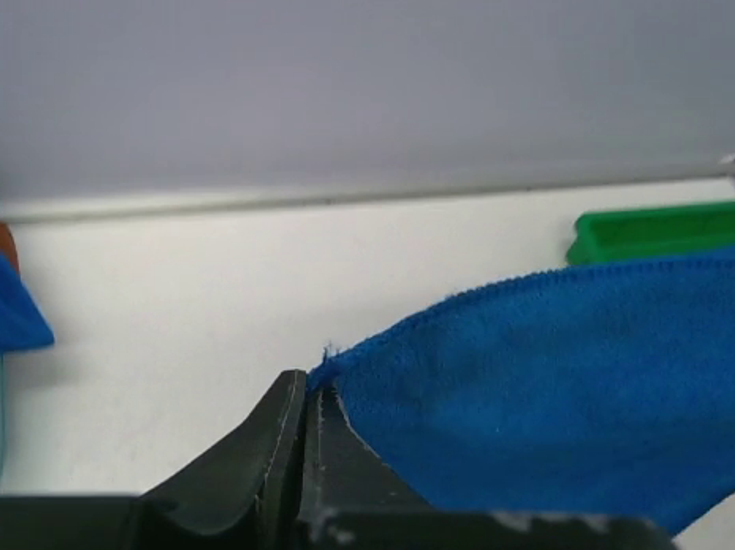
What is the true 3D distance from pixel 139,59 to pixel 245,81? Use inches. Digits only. 3.7
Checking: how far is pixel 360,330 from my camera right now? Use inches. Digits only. 24.8
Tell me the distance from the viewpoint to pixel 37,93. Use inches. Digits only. 20.6
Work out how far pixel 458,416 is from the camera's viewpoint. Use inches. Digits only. 6.9
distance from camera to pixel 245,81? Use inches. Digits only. 22.4
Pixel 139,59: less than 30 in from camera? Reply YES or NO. YES
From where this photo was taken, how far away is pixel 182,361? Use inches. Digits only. 22.5
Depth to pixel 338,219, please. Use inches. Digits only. 27.5
